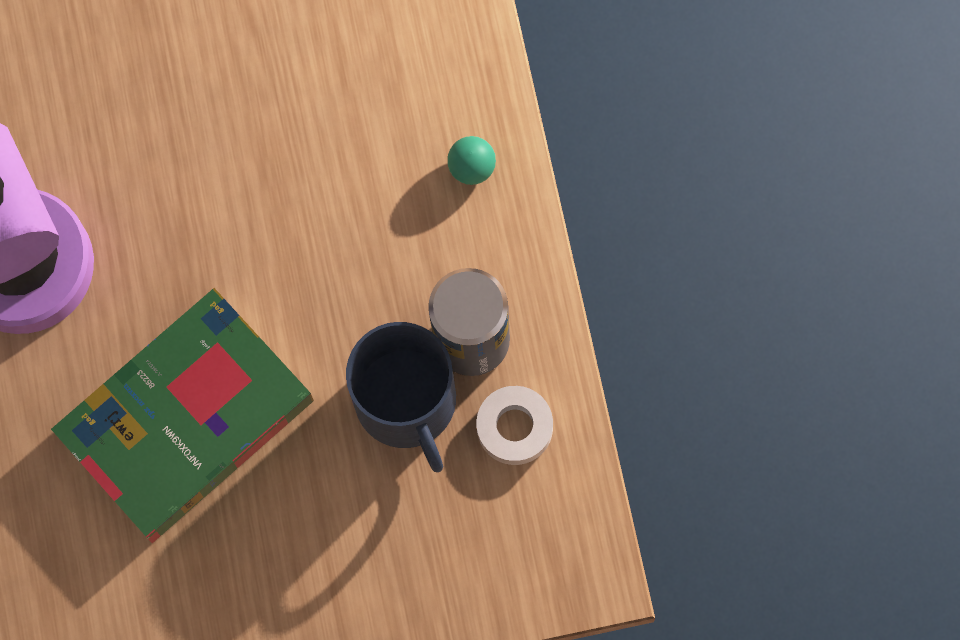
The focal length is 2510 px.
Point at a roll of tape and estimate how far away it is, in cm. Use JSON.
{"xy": [514, 402], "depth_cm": 215.7}
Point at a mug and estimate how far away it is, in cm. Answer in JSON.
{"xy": [402, 387], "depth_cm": 217.8}
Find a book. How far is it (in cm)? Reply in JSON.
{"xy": [183, 415], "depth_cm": 214.8}
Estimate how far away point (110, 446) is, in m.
2.142
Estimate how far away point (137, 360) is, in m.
2.160
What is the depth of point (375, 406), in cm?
217.5
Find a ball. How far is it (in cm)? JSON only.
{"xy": [471, 160], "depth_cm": 218.8}
